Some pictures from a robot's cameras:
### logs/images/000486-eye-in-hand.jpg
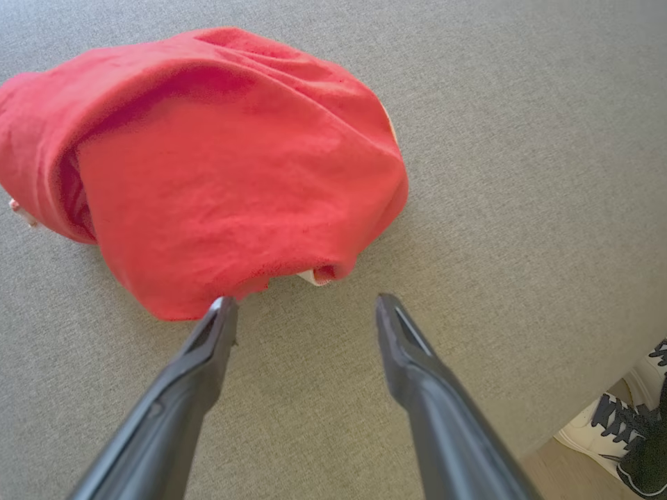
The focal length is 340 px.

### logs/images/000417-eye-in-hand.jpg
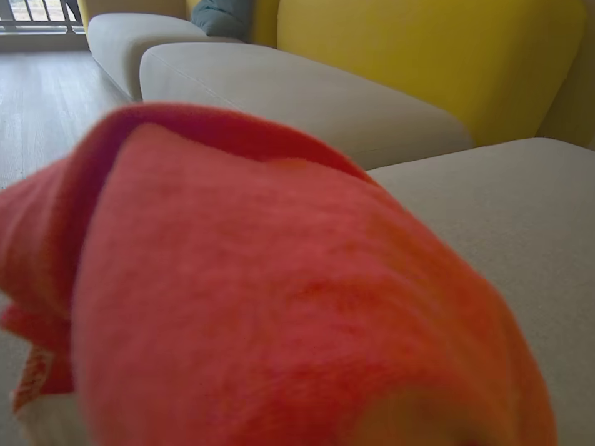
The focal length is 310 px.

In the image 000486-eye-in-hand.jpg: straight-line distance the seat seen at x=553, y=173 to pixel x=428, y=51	14.0 centimetres.
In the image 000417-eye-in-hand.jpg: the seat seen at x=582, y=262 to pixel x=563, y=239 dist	2.6 centimetres.
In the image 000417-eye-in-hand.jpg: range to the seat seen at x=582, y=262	22.5 centimetres.
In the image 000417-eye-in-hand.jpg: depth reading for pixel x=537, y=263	22.1 centimetres.
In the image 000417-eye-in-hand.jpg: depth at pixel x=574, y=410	14.0 centimetres.
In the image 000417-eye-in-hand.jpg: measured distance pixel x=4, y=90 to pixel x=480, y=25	192.1 centimetres.
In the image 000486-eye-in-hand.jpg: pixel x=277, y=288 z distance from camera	21.7 centimetres.
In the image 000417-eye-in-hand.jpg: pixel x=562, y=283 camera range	20.7 centimetres.
